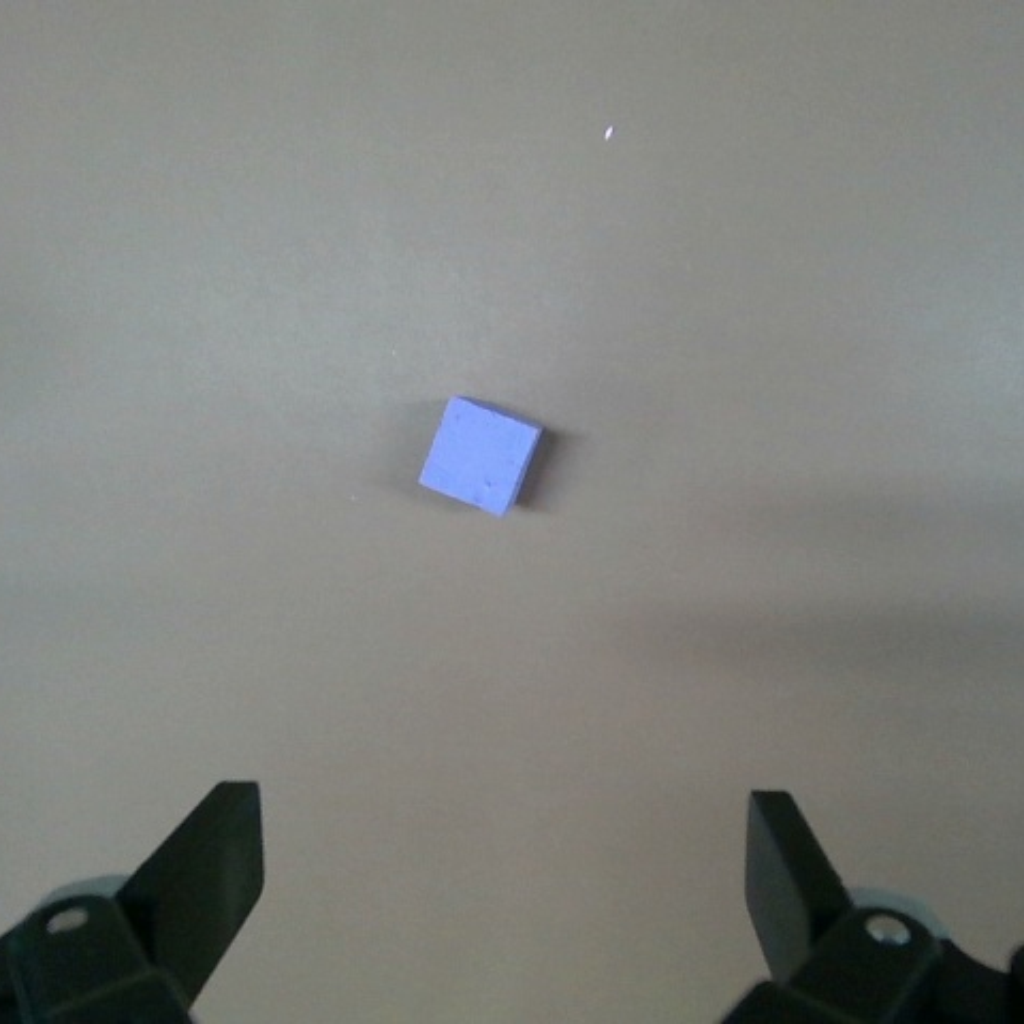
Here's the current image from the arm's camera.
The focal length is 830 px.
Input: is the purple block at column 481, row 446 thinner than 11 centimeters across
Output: Yes
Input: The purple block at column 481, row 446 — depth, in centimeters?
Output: 52.1
